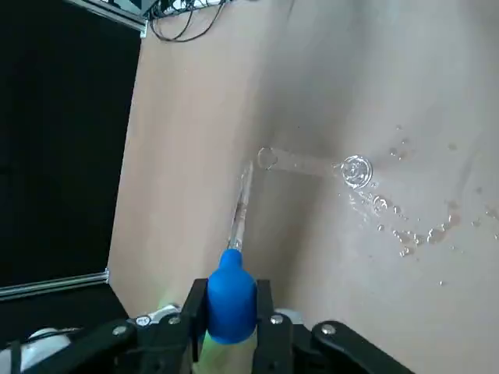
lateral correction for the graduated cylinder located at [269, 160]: right
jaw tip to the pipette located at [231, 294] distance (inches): 1
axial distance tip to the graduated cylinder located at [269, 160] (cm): 23
